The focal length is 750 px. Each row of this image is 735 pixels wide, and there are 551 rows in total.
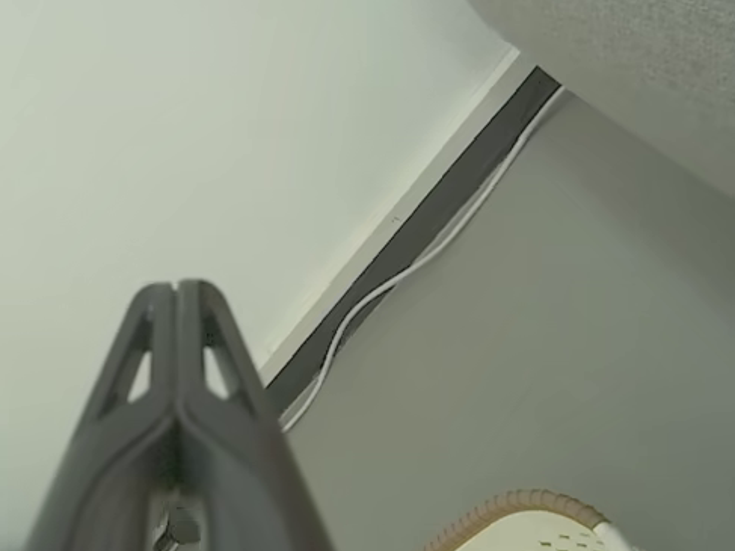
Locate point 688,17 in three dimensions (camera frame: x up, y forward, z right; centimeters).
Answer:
(7.5, 24.4, 9.0)

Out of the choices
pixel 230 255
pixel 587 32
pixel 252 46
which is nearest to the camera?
pixel 587 32

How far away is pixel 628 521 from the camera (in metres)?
0.501

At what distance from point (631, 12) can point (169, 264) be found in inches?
20.03

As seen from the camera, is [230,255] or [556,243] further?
[230,255]

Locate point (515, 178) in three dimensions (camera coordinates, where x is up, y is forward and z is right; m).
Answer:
(0.079, 0.657, 0.114)

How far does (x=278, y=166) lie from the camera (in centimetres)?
67.3

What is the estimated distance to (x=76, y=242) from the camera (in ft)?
2.128

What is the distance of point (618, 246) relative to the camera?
0.569 m

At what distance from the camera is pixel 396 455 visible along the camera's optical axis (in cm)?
64.3

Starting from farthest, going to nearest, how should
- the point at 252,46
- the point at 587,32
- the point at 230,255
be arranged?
the point at 230,255 → the point at 252,46 → the point at 587,32

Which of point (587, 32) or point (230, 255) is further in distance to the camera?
point (230, 255)

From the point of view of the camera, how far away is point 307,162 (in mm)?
679

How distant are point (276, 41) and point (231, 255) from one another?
0.216 meters

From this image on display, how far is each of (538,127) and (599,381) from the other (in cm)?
22.0

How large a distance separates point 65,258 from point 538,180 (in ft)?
1.339

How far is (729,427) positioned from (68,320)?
53.2 centimetres

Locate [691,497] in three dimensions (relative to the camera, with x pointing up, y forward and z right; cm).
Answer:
(-12.2, 48.1, 17.3)

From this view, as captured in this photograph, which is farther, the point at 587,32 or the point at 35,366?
the point at 35,366

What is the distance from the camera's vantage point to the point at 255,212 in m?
0.695

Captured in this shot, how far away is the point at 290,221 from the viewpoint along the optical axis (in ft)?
2.345

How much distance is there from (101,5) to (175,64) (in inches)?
3.02

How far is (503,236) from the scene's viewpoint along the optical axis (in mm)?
644
